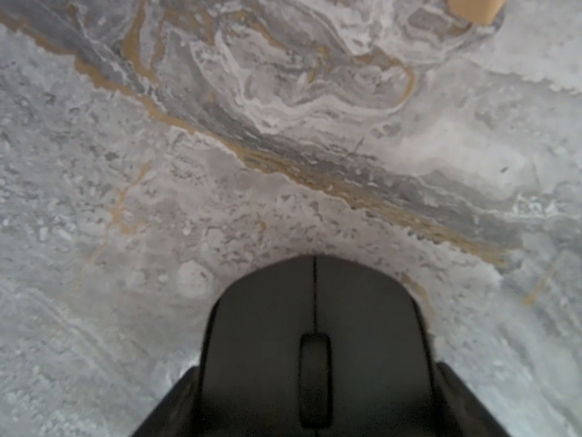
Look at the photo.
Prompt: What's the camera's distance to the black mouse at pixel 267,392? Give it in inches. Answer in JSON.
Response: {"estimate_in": 2.9}

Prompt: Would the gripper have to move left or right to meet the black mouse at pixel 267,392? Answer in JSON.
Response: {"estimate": "left"}

